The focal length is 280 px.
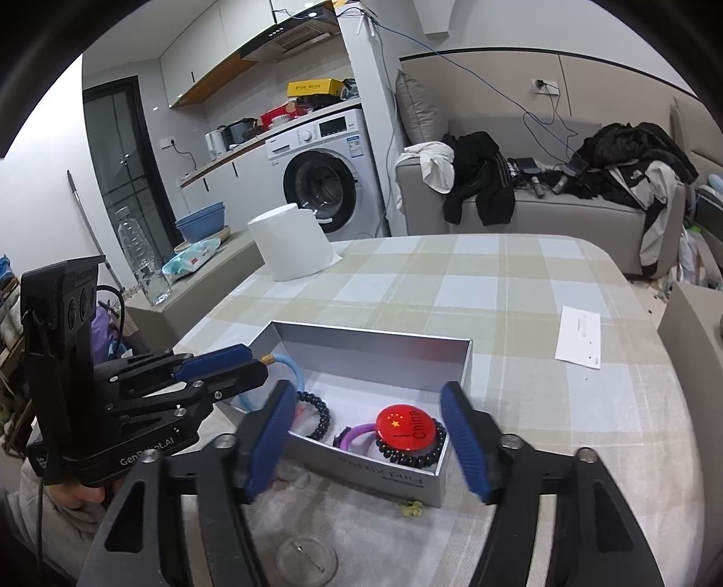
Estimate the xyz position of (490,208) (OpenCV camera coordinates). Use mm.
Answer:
(460, -402, 942)

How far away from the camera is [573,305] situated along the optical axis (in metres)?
0.262

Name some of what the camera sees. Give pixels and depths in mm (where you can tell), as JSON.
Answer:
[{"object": "dark bead bracelet", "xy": [406, 458]}, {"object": "checked table", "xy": [497, 289], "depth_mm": 322}]

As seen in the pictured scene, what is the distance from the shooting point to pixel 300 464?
0.619 ft

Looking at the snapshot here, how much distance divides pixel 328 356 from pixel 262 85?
2.403m

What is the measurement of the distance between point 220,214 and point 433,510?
83.8 centimetres

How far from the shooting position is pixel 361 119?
110.6 centimetres

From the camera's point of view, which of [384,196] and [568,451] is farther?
[384,196]

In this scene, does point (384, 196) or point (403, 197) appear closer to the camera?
point (403, 197)

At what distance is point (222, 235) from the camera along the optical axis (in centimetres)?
68.7

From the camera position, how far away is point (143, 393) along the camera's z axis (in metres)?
0.139

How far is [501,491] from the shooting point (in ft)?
0.194

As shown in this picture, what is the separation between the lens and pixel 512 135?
115.2 cm

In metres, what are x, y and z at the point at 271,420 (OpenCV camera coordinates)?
(-0.034, 0.037, 0.087)

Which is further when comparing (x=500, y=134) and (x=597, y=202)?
(x=500, y=134)

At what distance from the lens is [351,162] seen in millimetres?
1230

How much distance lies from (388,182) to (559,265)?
1.122 m

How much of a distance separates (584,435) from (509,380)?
0.085m
